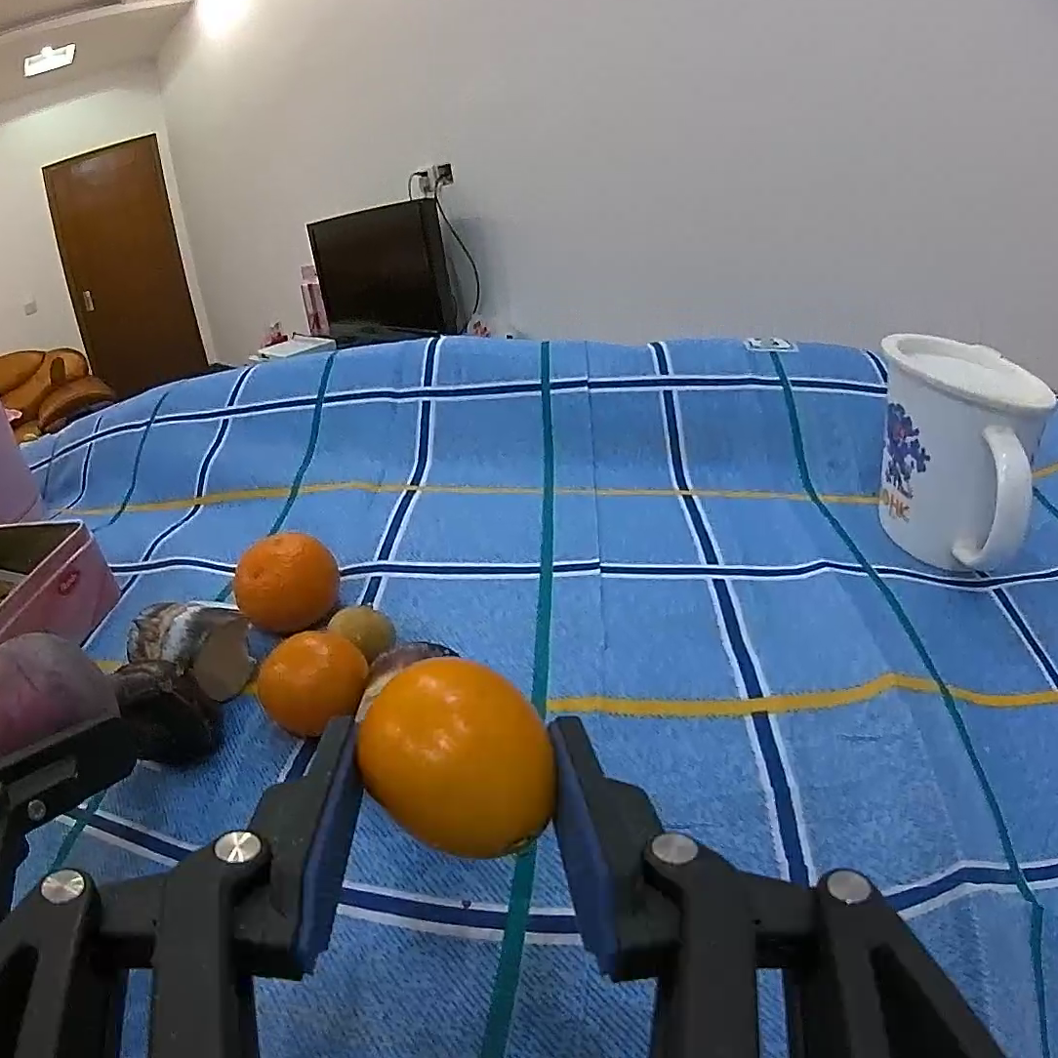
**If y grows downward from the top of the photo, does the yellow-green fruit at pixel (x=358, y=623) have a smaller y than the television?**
no

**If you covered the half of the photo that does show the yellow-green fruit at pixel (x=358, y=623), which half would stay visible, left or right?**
right

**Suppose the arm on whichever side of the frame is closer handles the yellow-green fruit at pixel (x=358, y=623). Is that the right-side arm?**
no

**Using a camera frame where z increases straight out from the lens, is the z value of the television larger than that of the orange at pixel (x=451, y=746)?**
yes

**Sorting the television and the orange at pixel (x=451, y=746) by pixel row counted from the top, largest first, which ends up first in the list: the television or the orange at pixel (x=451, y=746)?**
the orange

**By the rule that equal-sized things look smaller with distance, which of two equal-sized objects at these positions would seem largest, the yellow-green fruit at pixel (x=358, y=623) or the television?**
the yellow-green fruit

